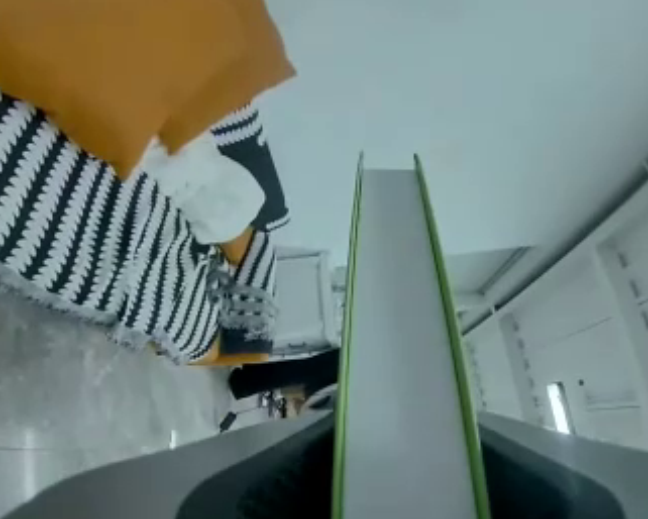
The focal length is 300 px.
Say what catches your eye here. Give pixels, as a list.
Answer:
- book (406,378)

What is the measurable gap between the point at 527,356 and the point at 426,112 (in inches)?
125.62

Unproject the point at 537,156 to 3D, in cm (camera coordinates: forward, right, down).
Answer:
(112.8, 95.0, -48.5)

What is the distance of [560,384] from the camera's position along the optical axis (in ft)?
7.484

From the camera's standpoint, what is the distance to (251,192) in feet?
3.863

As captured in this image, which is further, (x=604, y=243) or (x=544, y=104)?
(x=604, y=243)

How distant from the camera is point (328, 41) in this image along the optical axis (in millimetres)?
819

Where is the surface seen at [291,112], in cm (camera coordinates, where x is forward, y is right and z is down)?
(105.3, -12.9, -52.5)

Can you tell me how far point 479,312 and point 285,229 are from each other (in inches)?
111.35

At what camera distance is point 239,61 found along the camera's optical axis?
64.7 cm

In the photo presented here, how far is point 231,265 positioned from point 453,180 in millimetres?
1089

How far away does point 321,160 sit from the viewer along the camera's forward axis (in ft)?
4.129

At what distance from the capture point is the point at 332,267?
2100mm

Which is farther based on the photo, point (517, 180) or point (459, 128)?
point (517, 180)

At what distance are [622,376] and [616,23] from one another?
93.00 inches

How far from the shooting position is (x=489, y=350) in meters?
3.577

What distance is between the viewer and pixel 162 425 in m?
1.403

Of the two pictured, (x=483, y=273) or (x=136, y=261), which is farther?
(x=483, y=273)
